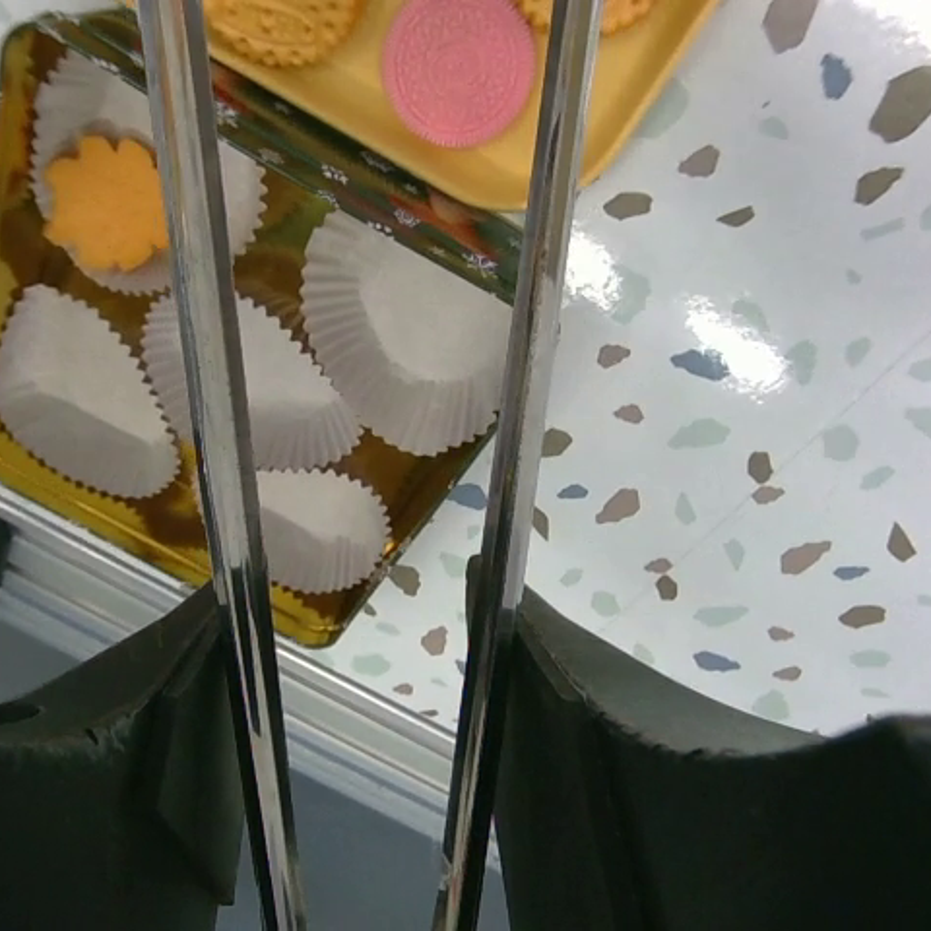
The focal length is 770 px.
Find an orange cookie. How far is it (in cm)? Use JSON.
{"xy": [107, 218], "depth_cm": 25.2}
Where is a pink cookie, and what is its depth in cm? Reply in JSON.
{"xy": [460, 57], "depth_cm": 21.4}
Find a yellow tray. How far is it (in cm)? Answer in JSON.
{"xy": [340, 88], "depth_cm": 23.0}
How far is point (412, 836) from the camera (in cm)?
46.1
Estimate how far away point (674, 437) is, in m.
0.28
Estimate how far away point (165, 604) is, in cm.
39.4
